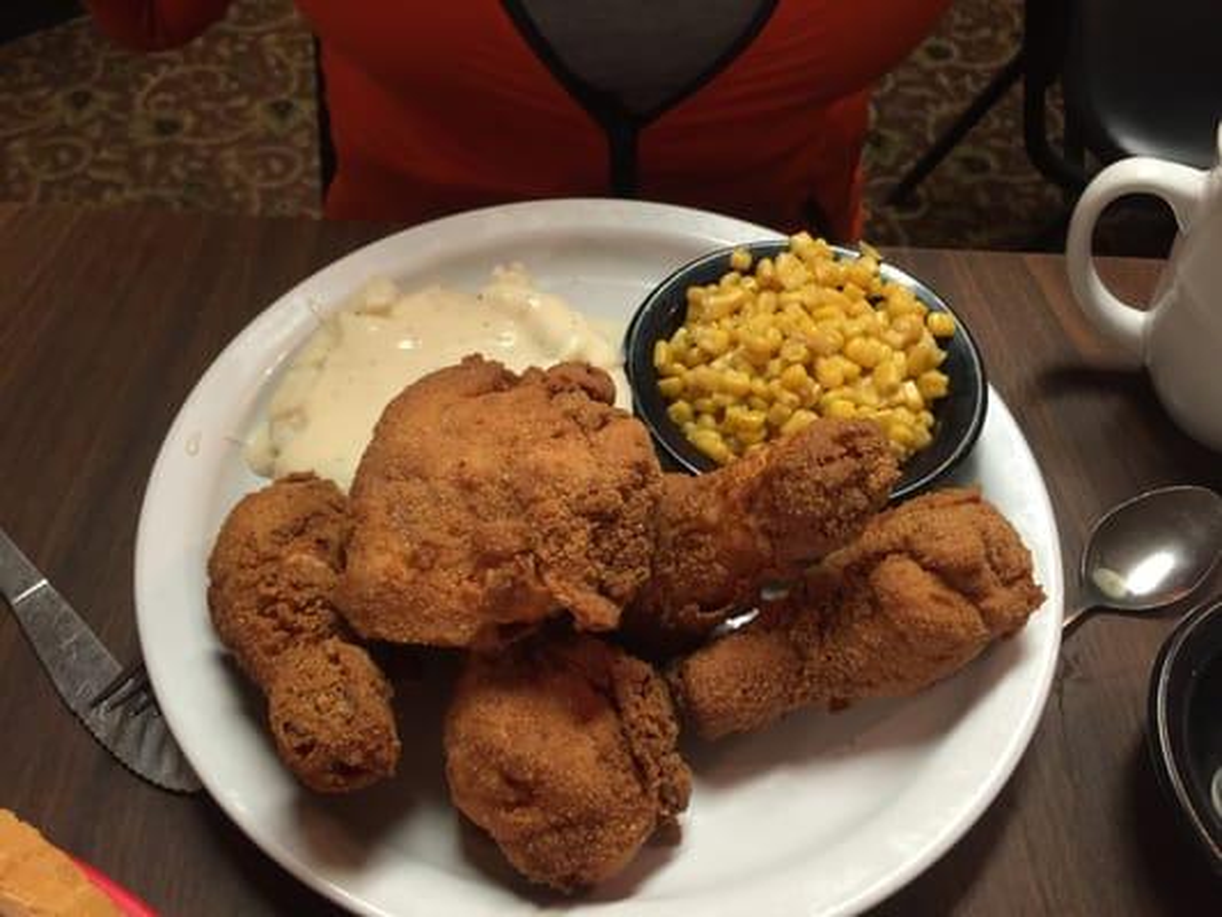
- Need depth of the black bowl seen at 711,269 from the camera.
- About 25.0 in
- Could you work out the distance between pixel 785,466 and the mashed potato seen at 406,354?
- About 6.2 in
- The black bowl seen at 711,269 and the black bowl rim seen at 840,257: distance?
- About 1.7 in
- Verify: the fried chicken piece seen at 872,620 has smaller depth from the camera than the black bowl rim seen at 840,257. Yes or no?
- Yes
